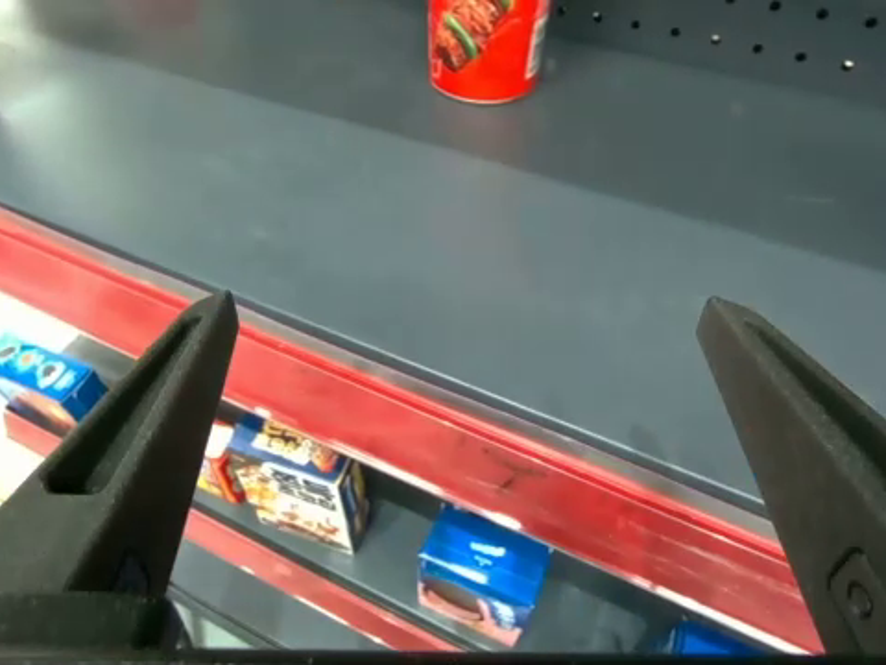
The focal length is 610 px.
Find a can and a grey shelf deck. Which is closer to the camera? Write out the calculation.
Can: pixel (482, 30), depth ≈ 34.1 cm
Grey shelf deck: pixel (502, 242), depth ≈ 30.8 cm
Depths: 30.8 < 34.1
Closer: grey shelf deck
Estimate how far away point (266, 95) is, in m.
0.38
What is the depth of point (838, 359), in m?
0.27
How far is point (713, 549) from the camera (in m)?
0.23
